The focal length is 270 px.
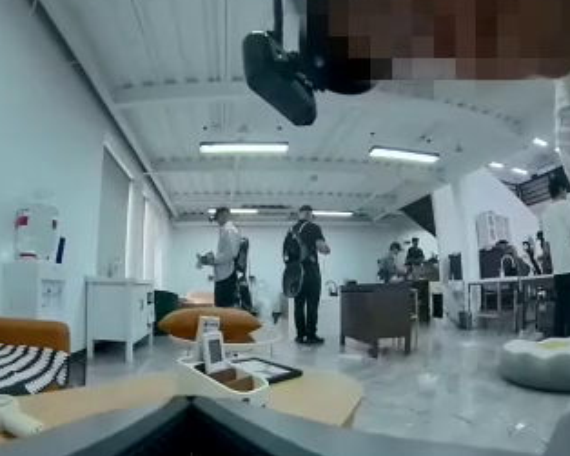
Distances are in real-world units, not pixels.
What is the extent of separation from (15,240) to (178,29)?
2.195 m

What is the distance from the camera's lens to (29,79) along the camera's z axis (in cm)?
127.3

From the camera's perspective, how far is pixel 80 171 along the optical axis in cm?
209.3

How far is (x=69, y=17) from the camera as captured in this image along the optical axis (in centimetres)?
148.4

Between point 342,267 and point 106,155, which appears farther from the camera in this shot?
point 342,267

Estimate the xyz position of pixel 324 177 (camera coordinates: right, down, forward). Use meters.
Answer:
(0.740, -0.944, 5.365)

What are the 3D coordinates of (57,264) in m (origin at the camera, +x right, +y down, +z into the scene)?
(-1.347, 0.194, 1.257)

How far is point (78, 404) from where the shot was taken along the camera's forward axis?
0.360 metres

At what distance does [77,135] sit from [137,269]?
259.9cm

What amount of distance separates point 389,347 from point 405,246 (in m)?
3.478

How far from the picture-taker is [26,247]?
44.31 inches

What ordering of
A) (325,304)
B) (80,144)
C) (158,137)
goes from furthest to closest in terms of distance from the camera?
(325,304), (158,137), (80,144)

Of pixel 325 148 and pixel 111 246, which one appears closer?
pixel 111 246

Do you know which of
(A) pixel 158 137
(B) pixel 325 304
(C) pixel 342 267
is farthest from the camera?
(C) pixel 342 267

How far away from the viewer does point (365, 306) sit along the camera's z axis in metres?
3.061

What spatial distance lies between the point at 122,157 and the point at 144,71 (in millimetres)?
1437

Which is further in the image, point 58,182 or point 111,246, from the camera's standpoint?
point 111,246

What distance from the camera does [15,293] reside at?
100.9 centimetres

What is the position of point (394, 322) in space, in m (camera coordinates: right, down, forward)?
(1.210, 0.962, 2.931)

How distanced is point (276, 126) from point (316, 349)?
9.747 ft

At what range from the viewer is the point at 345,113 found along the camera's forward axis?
373.5 centimetres

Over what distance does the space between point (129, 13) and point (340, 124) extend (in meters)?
2.957

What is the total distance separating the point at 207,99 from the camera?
9.148ft
